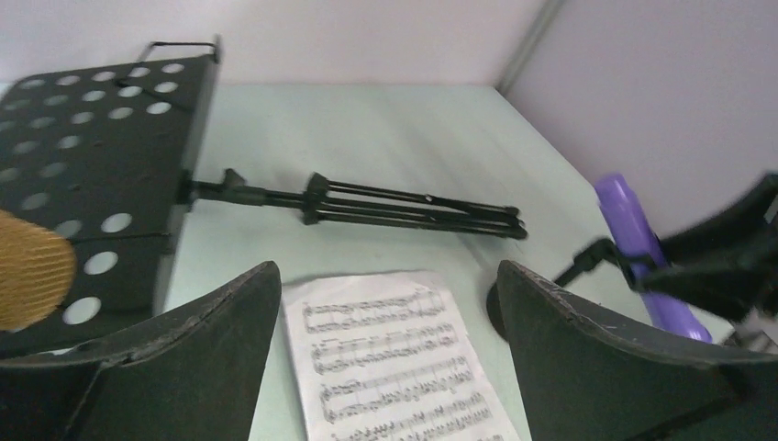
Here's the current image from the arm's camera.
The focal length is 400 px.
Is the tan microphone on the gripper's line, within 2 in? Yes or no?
no

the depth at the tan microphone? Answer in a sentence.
I'd say 6.1 in.

